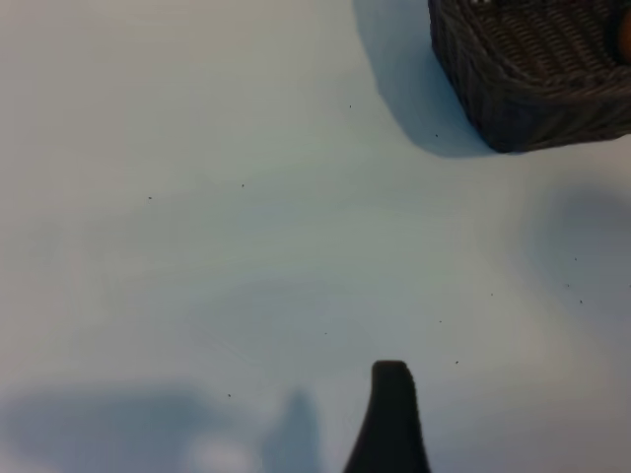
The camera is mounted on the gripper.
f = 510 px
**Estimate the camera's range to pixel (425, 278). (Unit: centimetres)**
9.3 cm.

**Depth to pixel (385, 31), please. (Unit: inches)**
4.5 in.

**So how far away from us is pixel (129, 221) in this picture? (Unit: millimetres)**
99 mm.

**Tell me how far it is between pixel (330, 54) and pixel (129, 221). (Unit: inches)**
2.2 in.

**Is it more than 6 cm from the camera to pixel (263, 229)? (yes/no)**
Yes.

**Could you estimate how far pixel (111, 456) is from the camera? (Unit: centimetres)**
8.3 cm.

